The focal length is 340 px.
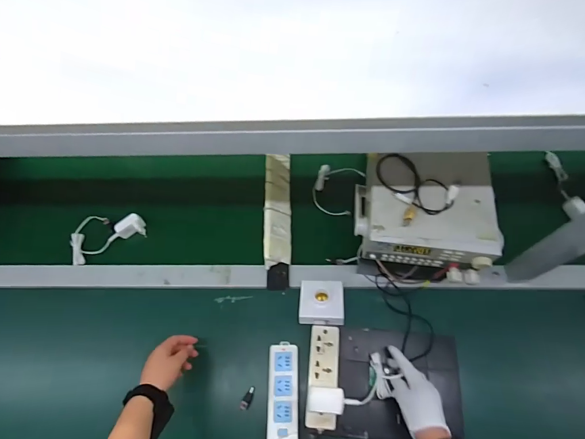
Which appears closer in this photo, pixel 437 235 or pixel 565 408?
pixel 437 235

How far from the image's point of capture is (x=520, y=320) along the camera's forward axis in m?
0.723

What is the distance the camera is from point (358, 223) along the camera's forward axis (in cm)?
60.9

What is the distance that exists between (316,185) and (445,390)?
0.511 metres

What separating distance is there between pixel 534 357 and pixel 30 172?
4.210 ft

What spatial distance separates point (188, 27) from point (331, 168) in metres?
0.439

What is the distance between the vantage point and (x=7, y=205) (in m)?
0.911

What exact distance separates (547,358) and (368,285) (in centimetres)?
38.1

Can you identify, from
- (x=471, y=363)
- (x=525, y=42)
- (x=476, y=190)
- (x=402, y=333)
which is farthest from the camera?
(x=471, y=363)

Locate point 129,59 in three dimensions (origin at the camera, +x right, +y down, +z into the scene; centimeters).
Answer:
(-33.1, -32.5, 70.3)

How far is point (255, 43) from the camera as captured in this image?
0.629m

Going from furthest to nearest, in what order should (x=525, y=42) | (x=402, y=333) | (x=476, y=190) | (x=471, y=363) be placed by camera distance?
1. (x=471, y=363)
2. (x=402, y=333)
3. (x=476, y=190)
4. (x=525, y=42)

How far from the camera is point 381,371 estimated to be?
2.059ft

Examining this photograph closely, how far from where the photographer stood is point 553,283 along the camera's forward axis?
1.261 m

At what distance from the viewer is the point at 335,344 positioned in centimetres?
64.2

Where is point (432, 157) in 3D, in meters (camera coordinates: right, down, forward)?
(0.271, -0.119, 0.651)

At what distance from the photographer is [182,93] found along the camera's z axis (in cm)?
72.6

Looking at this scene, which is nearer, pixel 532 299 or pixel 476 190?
pixel 476 190

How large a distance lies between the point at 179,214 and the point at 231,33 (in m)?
0.434

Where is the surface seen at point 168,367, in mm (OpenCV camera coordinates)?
(-210, 253, 592)

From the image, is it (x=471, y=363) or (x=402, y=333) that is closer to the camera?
(x=402, y=333)

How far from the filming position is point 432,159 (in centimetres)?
65.2

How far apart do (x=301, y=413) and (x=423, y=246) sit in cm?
37.2
